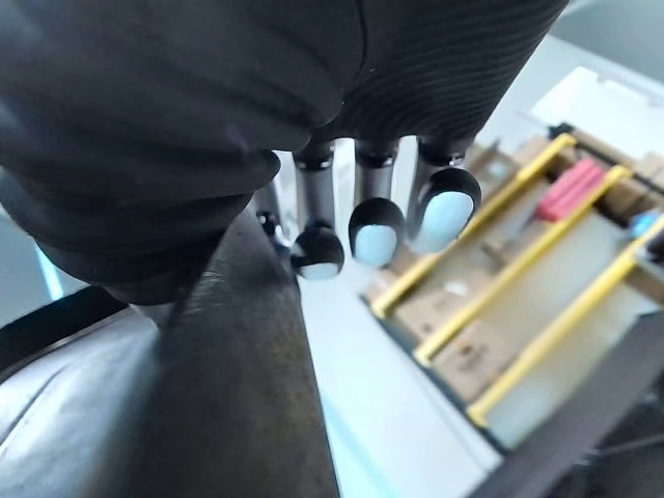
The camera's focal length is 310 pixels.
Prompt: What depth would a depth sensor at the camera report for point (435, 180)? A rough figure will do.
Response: 11 cm

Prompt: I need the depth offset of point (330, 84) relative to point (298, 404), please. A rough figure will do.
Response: -3 cm

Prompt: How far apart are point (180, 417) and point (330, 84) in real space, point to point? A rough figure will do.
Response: 8 cm

